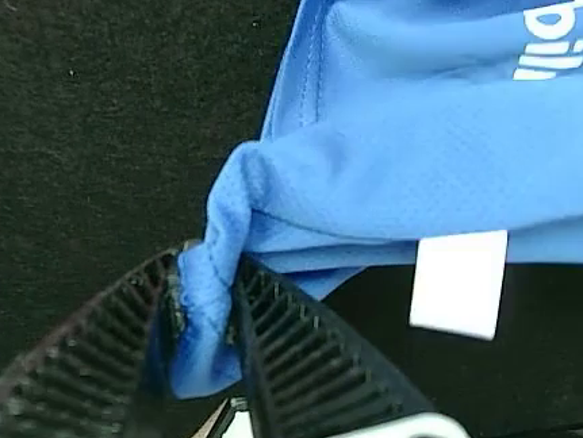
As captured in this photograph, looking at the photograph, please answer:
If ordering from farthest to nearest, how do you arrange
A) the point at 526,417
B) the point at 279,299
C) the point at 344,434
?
the point at 526,417 → the point at 279,299 → the point at 344,434

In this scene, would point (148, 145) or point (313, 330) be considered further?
point (148, 145)

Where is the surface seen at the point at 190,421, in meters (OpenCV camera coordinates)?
(-0.045, 0.088, 0.274)

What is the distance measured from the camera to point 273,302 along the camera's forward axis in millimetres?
120

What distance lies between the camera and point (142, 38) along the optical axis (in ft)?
0.63

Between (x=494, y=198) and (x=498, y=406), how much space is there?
0.17 meters

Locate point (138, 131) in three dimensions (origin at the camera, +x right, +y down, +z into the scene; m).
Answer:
(-0.052, -0.030, 0.207)

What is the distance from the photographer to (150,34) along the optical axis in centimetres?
19.0

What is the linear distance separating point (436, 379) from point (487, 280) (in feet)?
0.45

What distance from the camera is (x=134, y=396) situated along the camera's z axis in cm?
9.3

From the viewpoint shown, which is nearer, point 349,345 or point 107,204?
point 349,345

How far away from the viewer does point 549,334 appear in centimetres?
26.8

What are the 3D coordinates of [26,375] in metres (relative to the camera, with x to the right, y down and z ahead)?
(-0.039, 0.023, 0.091)

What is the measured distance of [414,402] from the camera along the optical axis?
91mm

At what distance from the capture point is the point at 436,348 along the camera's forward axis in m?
0.27

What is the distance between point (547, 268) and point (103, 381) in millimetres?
202

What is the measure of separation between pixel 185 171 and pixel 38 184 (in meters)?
0.05

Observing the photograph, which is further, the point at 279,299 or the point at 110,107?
the point at 110,107

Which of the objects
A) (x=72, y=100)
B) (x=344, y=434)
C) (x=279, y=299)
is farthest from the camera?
(x=72, y=100)

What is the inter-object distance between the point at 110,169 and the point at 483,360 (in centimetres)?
17.5

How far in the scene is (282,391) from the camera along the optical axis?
9.5cm

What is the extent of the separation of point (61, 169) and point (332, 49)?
107 millimetres

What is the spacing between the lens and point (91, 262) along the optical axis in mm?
233
